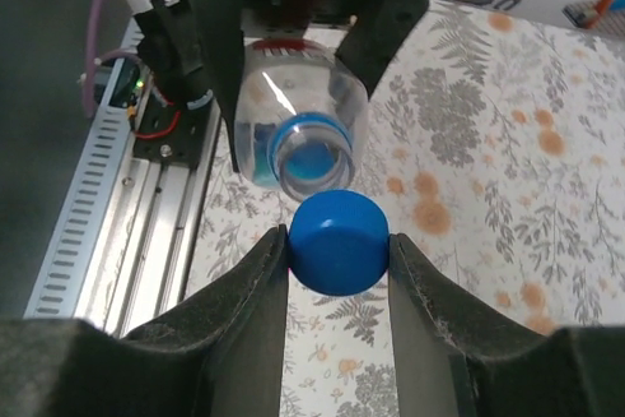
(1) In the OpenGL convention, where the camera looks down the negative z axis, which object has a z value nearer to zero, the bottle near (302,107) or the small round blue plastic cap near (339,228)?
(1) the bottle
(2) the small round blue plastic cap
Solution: 2
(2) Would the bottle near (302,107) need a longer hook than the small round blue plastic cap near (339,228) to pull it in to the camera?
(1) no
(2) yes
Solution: 2
